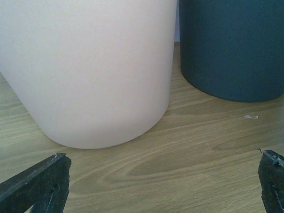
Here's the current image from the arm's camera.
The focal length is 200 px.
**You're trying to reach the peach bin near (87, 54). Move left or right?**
left

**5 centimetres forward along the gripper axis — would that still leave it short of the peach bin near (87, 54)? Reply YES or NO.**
YES.

